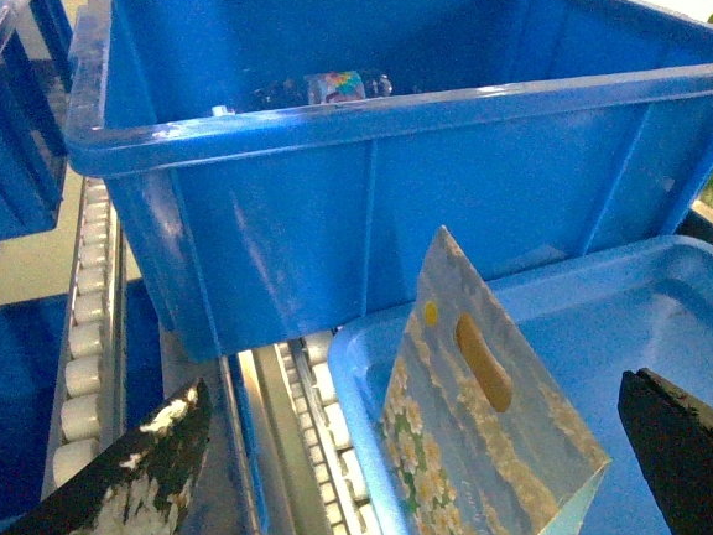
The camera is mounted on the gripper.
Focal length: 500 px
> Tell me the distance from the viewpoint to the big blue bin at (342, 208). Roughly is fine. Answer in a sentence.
I'd estimate 28 cm.
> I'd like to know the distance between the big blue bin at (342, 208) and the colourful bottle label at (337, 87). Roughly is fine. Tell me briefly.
About 31 cm apart.
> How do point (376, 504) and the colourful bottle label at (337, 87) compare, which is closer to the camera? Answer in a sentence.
Point (376, 504) is the nearer one.
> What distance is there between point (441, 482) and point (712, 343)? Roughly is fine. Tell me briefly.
About 28 cm.
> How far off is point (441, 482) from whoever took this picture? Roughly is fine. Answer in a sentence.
Its depth is about 23 cm.
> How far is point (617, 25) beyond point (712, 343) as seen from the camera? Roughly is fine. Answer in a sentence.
Point (617, 25) is 10 cm farther back.
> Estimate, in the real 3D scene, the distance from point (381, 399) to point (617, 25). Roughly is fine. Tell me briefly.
approx 42 cm
